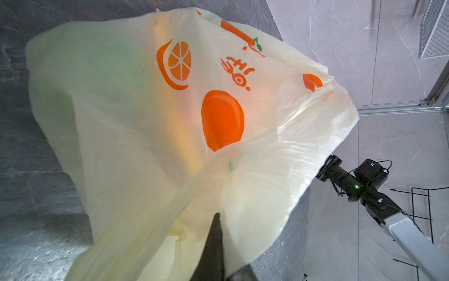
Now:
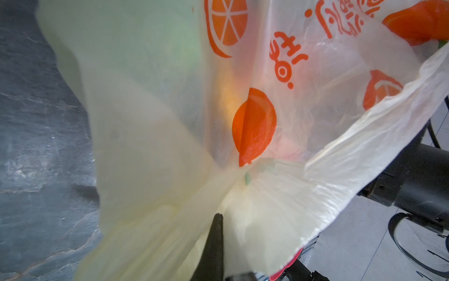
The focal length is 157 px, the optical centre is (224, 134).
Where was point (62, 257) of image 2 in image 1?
out of view
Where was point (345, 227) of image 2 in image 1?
[326, 260]
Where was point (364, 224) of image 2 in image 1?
[340, 251]
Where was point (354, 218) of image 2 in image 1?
[330, 247]
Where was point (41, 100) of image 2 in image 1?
out of view
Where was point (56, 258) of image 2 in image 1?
out of view
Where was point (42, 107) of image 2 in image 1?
out of view
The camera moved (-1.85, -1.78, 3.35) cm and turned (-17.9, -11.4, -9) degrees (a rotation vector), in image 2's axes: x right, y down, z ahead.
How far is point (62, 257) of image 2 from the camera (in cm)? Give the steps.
In image 1: out of view, so can't triangulate
Depth ≈ 12.6 cm
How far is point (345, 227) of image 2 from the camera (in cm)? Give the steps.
In image 1: (326, 260)
Lens distortion: small, but non-square pixels can throw off triangulation
Depth ≈ 68.8 cm
